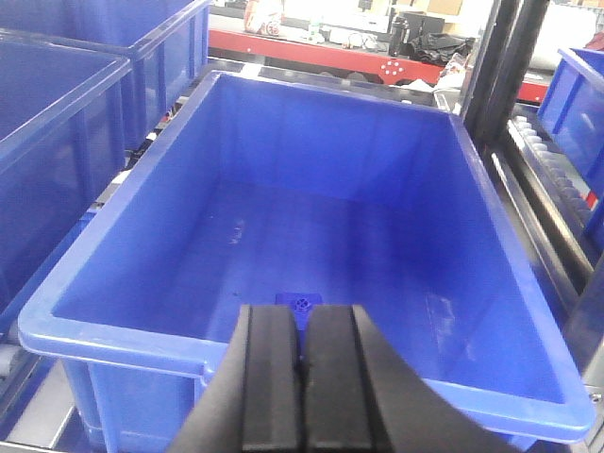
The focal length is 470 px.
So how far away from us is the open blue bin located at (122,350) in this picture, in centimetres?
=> 27.5 centimetres
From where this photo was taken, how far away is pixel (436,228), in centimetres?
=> 60.0 centimetres
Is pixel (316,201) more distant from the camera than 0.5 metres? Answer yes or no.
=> yes
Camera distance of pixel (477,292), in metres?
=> 0.445 metres
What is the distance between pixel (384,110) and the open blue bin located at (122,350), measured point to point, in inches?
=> 19.7 inches
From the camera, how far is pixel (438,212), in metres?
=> 0.608 metres
